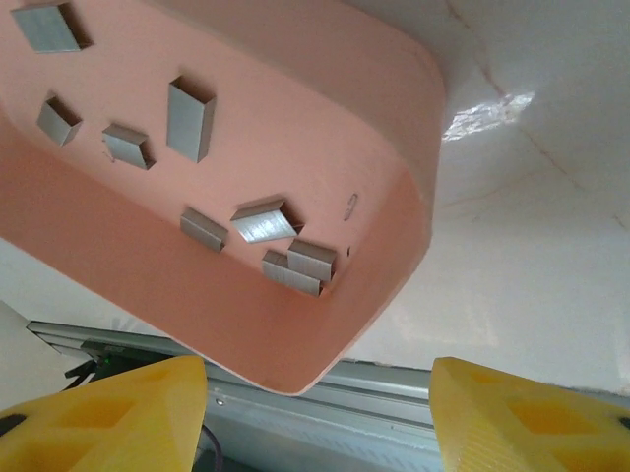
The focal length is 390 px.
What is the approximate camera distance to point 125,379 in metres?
0.077

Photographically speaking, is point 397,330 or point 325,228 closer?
point 325,228

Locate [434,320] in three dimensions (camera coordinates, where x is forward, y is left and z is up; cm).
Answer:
(14.1, -4.4, -3.1)

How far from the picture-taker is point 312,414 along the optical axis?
0.917 ft

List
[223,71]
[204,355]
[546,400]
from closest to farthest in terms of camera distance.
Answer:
[546,400], [223,71], [204,355]

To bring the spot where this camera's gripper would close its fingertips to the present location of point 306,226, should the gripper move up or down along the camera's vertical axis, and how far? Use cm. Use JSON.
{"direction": "up", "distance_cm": 3.7}

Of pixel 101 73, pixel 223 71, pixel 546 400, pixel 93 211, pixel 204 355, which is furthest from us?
pixel 93 211

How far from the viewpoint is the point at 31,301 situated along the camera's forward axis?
1.476 feet

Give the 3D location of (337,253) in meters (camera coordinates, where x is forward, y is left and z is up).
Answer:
(0.137, -0.008, -0.006)

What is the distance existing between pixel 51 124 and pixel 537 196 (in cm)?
17.0

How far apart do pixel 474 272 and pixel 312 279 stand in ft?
0.192

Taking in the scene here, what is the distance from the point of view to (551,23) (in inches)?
2.66

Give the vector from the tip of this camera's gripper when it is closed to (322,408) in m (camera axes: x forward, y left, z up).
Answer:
(0.164, -0.005, -0.082)

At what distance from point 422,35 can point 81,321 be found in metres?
0.447

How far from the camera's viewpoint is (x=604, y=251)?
3.67 inches

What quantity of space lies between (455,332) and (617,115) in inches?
3.53

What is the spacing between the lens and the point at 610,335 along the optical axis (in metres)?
0.110

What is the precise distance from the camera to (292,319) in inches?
6.17

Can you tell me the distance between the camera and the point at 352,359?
0.195 m

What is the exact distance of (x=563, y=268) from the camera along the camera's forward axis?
102mm

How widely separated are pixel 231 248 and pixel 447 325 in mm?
91

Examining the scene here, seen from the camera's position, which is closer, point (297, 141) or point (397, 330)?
point (297, 141)

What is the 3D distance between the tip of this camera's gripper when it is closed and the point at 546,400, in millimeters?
48

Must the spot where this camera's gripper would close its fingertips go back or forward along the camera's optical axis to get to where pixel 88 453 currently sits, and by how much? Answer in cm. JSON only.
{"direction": "back", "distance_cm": 3.9}

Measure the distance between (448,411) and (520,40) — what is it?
75 mm

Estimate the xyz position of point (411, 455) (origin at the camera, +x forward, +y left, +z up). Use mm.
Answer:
(251, -65, -144)

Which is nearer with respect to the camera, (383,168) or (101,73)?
(383,168)
